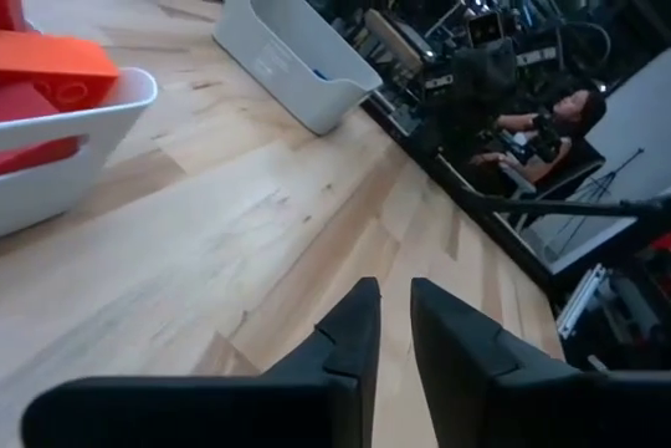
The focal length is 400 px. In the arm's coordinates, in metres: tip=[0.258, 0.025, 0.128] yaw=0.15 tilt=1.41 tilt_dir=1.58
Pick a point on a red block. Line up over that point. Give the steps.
Red block: pixel (13, 101)
Going straight down, the gripper lands: below the picture
Gap right in the picture: about -0.128 m
Gap up in the picture: about 0.069 m
Picture right, in the arm's axes = (cos(yaw), sin(yaw)) = (cos(0.15), sin(0.15)) = (0.989, 0.149)
Picture up, in the arm's axes = (-sin(yaw), cos(yaw)) = (-0.149, 0.989)
Move = gap right * picture right + gap up * picture up = -0.128 * (0.989, 0.149) + 0.069 * (-0.149, 0.989) = (-0.137, 0.049) m
Target = tip + move = (0.258, 0.025) + (-0.137, 0.049) = (0.121, 0.074) m
Length of the move = sqrt((-0.137)^2 + 0.049^2) = 0.145 m
Lined up before moving (within 0.02 m)? 0.145 >= 0.02, so no
